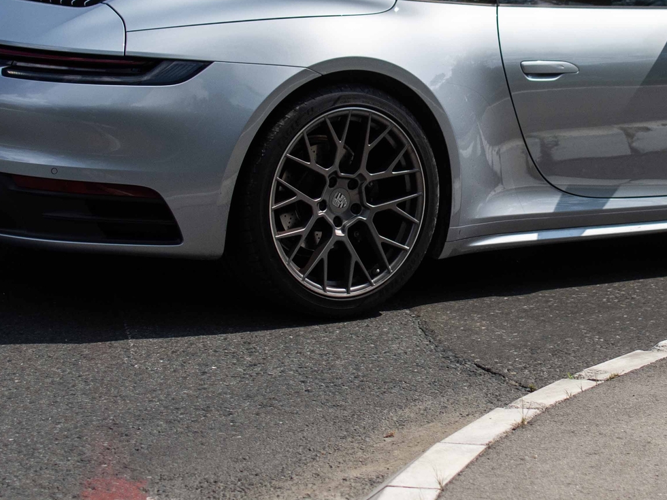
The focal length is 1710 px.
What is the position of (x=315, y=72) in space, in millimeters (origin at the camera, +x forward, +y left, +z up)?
(5333, 56, 554)

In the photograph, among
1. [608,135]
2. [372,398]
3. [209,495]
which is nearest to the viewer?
[209,495]

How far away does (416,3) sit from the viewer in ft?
18.6

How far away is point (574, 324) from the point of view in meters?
5.74

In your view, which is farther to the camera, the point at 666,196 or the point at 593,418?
the point at 666,196

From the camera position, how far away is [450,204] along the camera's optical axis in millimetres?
5710

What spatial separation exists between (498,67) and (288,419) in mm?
1616

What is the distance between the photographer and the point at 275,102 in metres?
5.28

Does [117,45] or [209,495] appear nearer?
[209,495]

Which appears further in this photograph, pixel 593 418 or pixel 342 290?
pixel 342 290

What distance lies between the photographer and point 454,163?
566 cm

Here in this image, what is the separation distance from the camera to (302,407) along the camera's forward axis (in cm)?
481

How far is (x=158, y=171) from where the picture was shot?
16.9 ft

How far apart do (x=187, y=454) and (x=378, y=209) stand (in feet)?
4.62

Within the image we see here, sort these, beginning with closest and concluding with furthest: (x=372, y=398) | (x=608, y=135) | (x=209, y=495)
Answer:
(x=209, y=495), (x=372, y=398), (x=608, y=135)

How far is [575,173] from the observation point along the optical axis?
597 centimetres

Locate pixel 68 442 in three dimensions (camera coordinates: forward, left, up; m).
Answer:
(4.47, 0.68, -0.49)

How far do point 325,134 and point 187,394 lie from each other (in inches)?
39.7

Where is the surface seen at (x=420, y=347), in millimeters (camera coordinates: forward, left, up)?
(5429, -275, -308)

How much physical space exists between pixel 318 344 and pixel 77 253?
1188 mm

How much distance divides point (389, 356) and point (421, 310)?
0.56m

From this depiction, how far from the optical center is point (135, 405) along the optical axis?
477 centimetres

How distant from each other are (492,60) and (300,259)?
3.09 ft
